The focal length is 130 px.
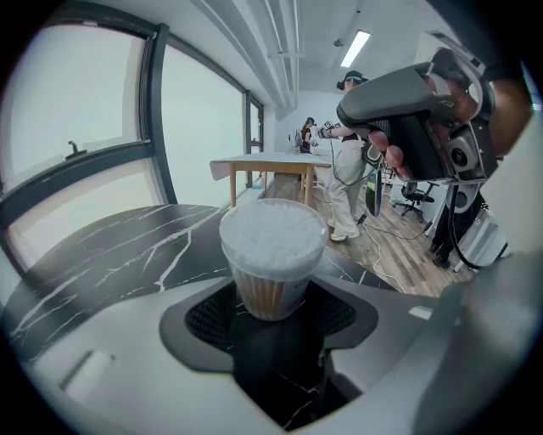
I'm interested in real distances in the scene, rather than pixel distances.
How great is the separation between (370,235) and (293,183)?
6.825ft

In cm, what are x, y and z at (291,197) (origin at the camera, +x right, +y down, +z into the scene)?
(36.8, -29.0, 223.4)

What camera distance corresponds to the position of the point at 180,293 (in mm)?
65

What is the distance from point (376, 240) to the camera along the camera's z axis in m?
1.185

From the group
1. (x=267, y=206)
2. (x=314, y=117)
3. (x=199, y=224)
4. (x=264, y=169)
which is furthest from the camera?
(x=314, y=117)

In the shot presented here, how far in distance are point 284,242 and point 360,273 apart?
115 mm

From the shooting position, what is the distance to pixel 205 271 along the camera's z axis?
0.121 meters

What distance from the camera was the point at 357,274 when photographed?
0.117 meters

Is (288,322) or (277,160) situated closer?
(288,322)

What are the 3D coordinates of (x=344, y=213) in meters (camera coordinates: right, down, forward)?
(0.712, -0.001, 1.126)

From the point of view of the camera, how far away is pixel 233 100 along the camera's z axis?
55.67 inches

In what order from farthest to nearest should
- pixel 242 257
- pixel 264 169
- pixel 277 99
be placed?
pixel 277 99 > pixel 264 169 > pixel 242 257

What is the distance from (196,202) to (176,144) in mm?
555

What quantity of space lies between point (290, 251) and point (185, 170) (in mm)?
1193

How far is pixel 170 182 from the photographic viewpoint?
718 millimetres

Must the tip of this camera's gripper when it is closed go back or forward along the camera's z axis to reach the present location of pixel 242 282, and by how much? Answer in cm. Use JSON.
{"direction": "back", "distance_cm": 3.4}

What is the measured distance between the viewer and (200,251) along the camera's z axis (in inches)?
5.69

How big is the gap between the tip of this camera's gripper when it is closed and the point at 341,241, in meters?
1.339

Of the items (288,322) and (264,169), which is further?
(264,169)

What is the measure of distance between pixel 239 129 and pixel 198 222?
82.33 inches

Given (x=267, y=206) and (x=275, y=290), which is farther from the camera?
(x=267, y=206)

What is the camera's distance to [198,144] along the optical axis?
3.360 ft

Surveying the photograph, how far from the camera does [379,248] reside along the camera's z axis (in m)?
1.068

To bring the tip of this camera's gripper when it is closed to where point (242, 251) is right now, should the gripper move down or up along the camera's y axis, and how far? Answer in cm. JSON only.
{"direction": "up", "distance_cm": 3.4}

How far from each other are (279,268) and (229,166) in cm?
96.7

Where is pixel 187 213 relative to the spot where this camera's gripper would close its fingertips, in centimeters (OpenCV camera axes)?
(-17.1, -5.4, 11.4)

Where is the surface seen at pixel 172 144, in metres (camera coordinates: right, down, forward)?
(-0.732, -0.516, 0.749)
